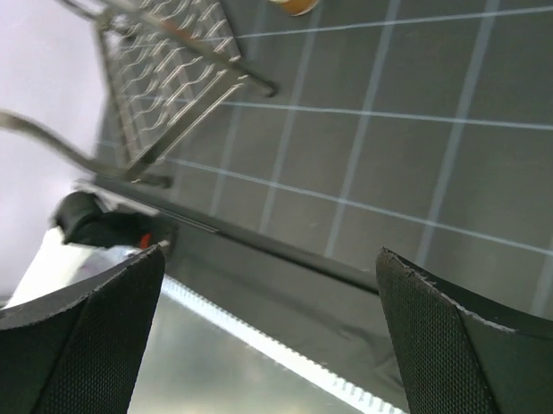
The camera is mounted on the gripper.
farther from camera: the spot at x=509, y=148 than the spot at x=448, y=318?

Yes

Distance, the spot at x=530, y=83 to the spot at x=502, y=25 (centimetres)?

approx 6.7 centimetres

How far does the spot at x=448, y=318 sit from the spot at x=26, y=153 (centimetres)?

Approximately 89.7 centimetres.

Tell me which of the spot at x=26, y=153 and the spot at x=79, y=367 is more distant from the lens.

The spot at x=26, y=153 is deeper.

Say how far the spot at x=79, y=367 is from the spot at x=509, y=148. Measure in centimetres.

approx 37.5 centimetres

